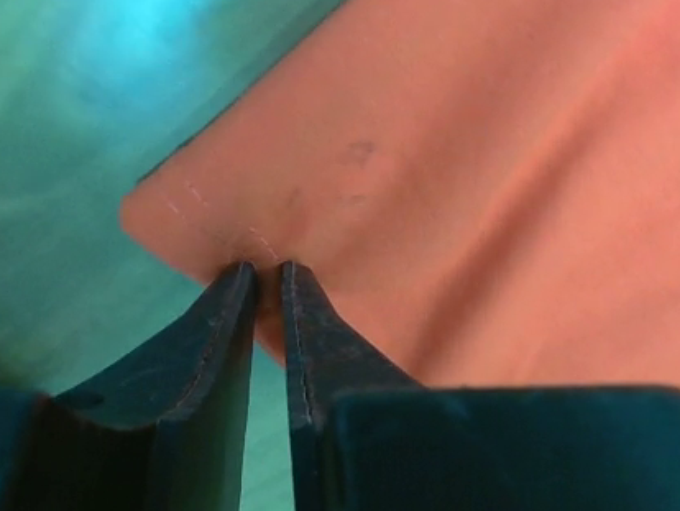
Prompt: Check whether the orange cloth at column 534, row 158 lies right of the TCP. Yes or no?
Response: yes

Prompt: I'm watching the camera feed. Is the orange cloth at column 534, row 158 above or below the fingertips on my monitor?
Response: above

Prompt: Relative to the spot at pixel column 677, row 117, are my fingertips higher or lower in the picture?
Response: lower

